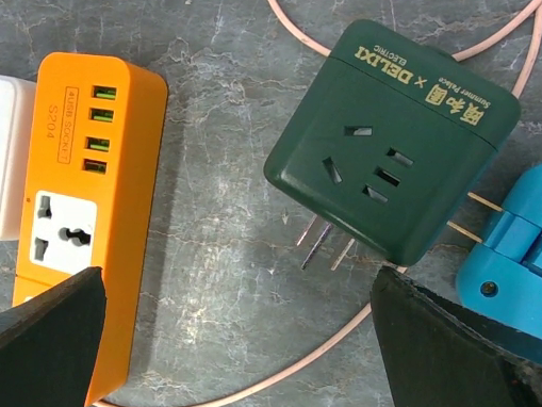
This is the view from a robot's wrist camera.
If an ultrasonic sensor beside the lens pinged both, which echo would return last: the green adapter or the orange power strip?
A: the green adapter
B: the orange power strip

B

Which fits the blank to make this false, closer to or farther from: 'the green adapter is ___ the camera than the orange power strip'?
A: farther from
B: closer to

A

Sorting detections by x ascending, would the green adapter come after or before an object sitting exactly at the image centre?
A: before
B: after

B

Numbering the items starting from the image's right edge, which gets number 1, the green adapter or the orange power strip?
A: the orange power strip
B: the green adapter

B

